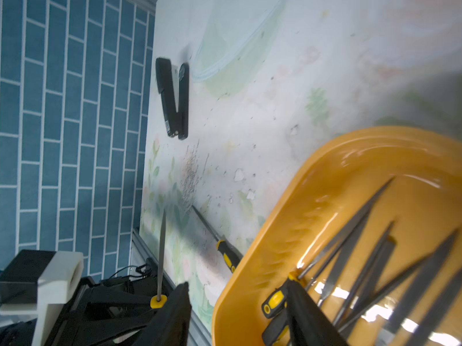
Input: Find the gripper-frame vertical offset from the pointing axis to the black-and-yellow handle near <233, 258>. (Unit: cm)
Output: 12.5 down
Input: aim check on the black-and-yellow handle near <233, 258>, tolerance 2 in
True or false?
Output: false
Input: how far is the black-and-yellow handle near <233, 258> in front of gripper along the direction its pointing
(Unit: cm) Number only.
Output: 13.2
